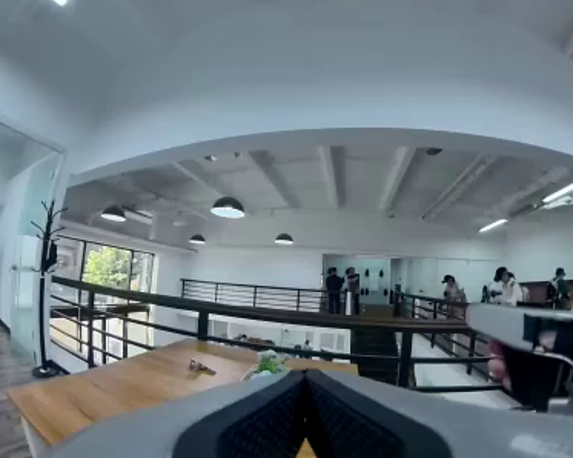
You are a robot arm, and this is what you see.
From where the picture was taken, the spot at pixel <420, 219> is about 6.34 m away.
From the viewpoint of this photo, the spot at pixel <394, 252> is 6.22 m away.
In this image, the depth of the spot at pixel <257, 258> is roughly 7.29 m.
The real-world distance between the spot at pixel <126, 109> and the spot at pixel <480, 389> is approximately 4.14 m.
